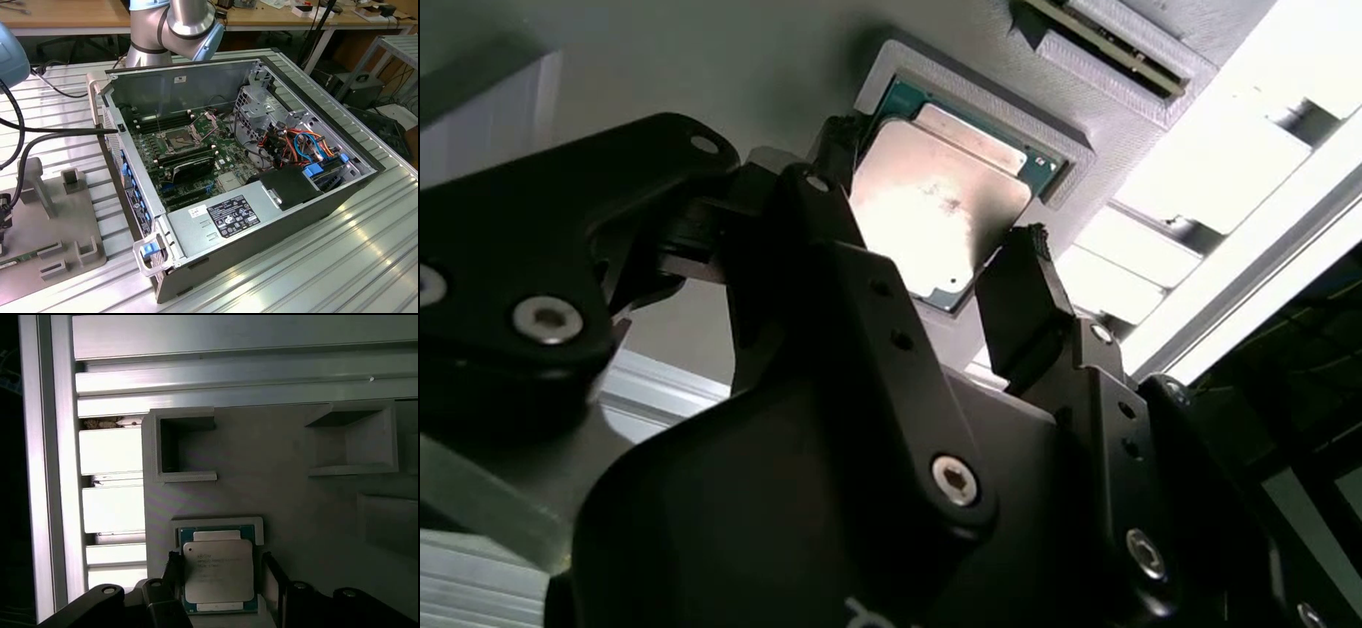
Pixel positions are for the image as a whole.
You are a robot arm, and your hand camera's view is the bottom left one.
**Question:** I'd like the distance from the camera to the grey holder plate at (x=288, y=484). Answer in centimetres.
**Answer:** 17.0 cm

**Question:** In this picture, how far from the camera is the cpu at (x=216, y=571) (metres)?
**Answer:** 0.155 m

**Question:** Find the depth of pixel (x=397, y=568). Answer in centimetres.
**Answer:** 17.0 cm

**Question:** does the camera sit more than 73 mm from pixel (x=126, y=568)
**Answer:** yes

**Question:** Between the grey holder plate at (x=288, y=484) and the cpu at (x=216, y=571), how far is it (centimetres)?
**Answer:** 7.1 cm

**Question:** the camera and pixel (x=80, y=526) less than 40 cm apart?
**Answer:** yes

